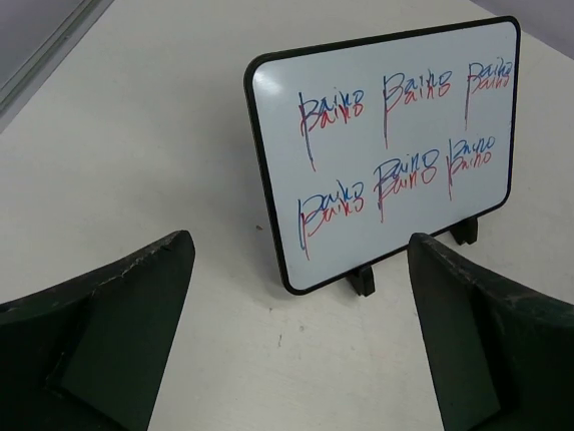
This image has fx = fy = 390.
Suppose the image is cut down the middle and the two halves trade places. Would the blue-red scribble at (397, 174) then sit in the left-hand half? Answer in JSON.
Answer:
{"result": "yes"}
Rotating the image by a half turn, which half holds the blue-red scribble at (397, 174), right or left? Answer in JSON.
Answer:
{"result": "left"}
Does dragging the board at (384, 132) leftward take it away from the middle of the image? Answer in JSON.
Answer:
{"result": "no"}
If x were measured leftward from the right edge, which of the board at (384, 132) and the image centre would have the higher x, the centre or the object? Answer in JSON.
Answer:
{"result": "the centre"}
